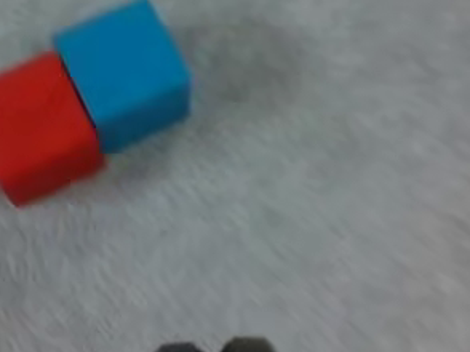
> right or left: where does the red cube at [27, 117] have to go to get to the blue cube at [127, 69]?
right
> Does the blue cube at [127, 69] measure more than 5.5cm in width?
No
